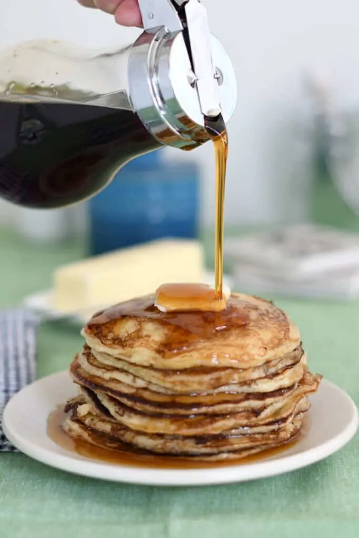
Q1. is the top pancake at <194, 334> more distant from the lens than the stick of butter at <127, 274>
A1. No.

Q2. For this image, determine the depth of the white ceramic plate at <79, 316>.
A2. Roughly 84.5 centimeters.

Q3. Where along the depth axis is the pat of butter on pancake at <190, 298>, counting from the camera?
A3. Roughly 63.5 centimeters.

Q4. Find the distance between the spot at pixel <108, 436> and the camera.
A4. Roughly 62.3 centimeters.

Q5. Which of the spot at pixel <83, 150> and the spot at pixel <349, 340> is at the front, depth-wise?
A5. The spot at pixel <83, 150>.

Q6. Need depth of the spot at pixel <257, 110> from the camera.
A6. Roughly 122.1 centimeters.

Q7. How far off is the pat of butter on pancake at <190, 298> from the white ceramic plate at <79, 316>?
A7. Roughly 22.4 centimeters.

